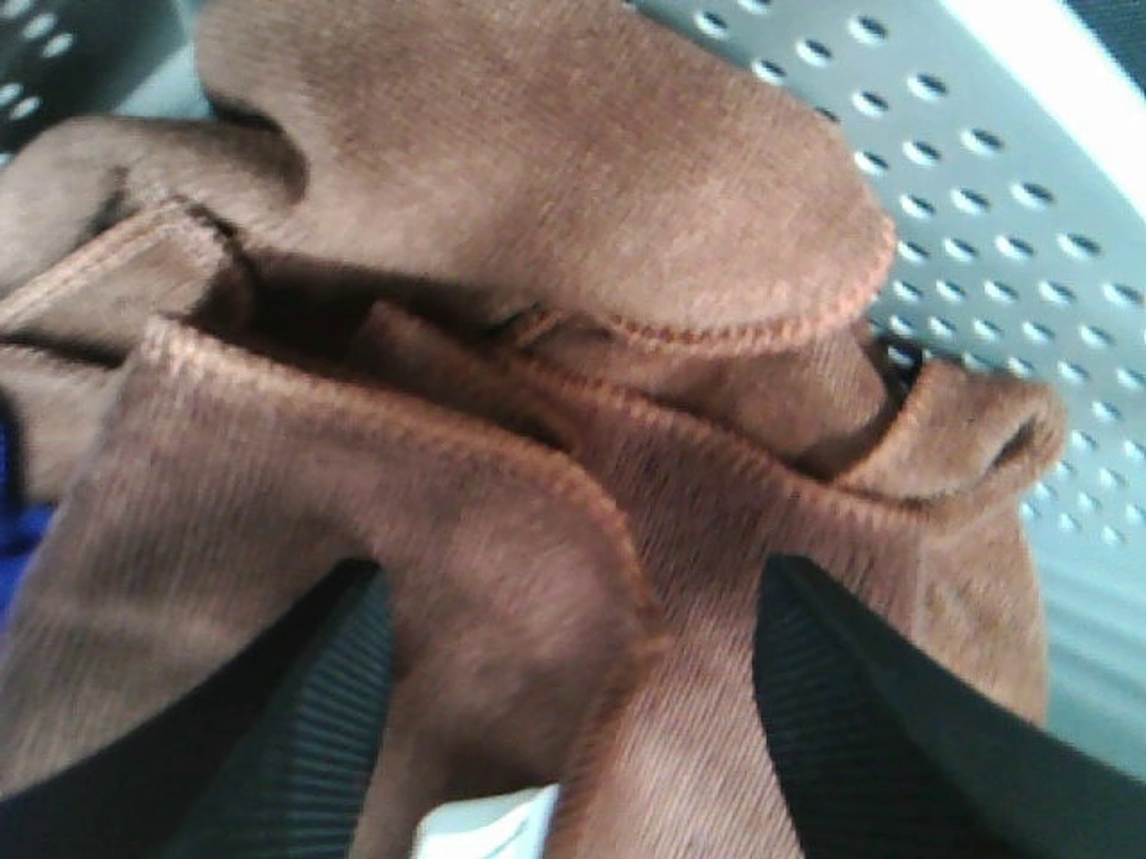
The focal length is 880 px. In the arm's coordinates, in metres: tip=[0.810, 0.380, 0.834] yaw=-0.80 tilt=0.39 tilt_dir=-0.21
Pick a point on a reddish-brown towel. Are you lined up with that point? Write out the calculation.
Reddish-brown towel: pixel (539, 358)
Where the gripper would land: (563, 616)
Error right in the image: about 0.005 m (measured in the arm's xy plane; from this camera angle, the point appears left of the landing spot)
Error up in the image: about 0.033 m
Image right, in the arm's axes = (cos(yaw), sin(yaw)) = (cos(-0.80), sin(-0.80)) = (0.697, -0.717)
Image up, in the arm's axes = (-sin(yaw), cos(yaw)) = (0.717, 0.697)
Move = error right * image right + error up * image up = 0.005 * (0.697, -0.717) + 0.033 * (0.717, 0.697) = (0.027, 0.019) m
Goal = tip + move = (0.810, 0.380) + (0.027, 0.019) = (0.837, 0.399) m
Length of the move = sqrt(0.027^2 + 0.019^2) = 0.033 m
Lined up (within 0.02 m)? 0.033 >= 0.02, so no
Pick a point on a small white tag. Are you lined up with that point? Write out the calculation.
Small white tag: pixel (486, 829)
Where the gripper would land: (563, 616)
Error right in the image: about -0.012 m
Error up in the image: about -0.024 m
Image right, in the arm's axes = (cos(yaw), sin(yaw)) = (cos(-0.80), sin(-0.80)) = (0.697, -0.717)
Image up, in the arm's axes = (-sin(yaw), cos(yaw)) = (0.717, 0.697)
Move = error right * image right + error up * image up = -0.012 * (0.697, -0.717) + (-0.024) * (0.717, 0.697) = (-0.026, -0.008) m
Goal = tip + move = (0.810, 0.380) + (-0.026, -0.008) = (0.784, 0.372) m
Length of the move = sqrt((-0.026)^2 + (-0.008)^2) = 0.027 m
Lined up (within 0.02 m)? 0.027 >= 0.02, so no
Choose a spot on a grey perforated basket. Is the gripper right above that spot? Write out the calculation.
Grey perforated basket: pixel (1003, 269)
Where the gripper would land: (563, 616)
Error right in the image: about 0.063 m
Error up in the image: about 0.049 m
Image right, in the arm's axes = (cos(yaw), sin(yaw)) = (cos(-0.80), sin(-0.80)) = (0.697, -0.717)
Image up, in the arm's axes = (-sin(yaw), cos(yaw)) = (0.717, 0.697)
Move = error right * image right + error up * image up = 0.063 * (0.697, -0.717) + 0.049 * (0.717, 0.697) = (0.079, -0.011) m
Goal = tip + move = (0.810, 0.380) + (0.079, -0.011) = (0.889, 0.369) m
Length of the move = sqrt(0.079^2 + (-0.011)^2) = 0.080 m
Lined up (within 0.02 m)? 0.080 >= 0.02, so no
